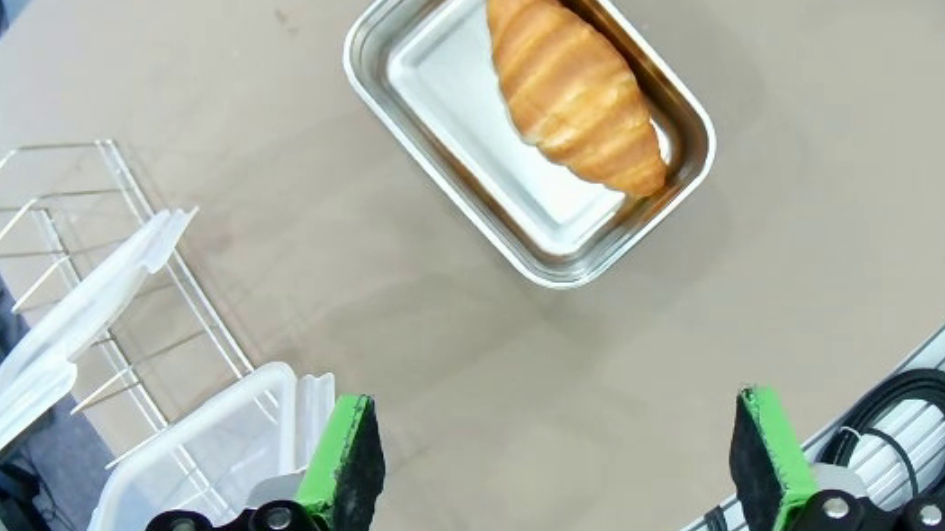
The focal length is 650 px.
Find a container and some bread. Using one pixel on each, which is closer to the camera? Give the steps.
Container: pixel (418, 49), depth ≈ 37.8 cm
Bread: pixel (578, 107), depth ≈ 33.7 cm
Depths: 33.7 < 37.8
Closer: bread
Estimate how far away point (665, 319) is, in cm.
39.2
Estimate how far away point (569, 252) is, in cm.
38.1
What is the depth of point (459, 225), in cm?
38.8
